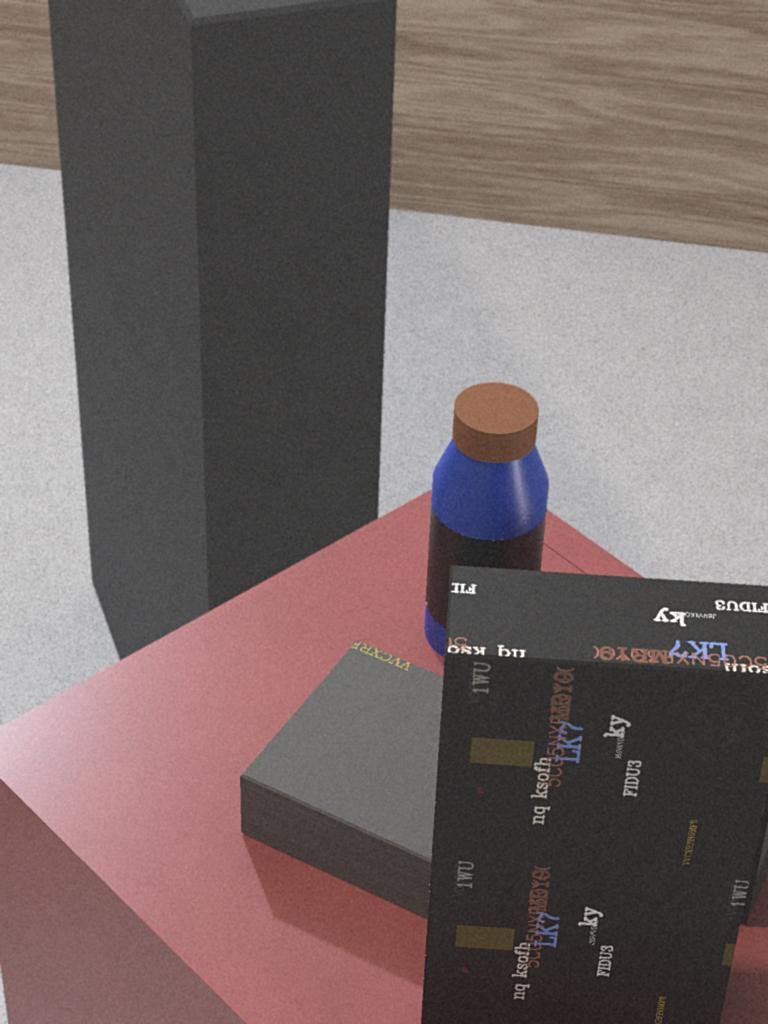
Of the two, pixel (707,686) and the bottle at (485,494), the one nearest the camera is pixel (707,686).
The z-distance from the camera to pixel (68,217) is 2.32 metres.
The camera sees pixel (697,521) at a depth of 2.81 metres.
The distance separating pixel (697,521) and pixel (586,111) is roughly 0.72 metres.
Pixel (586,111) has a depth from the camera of 3.20 metres.
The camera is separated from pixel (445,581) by 0.81 metres.
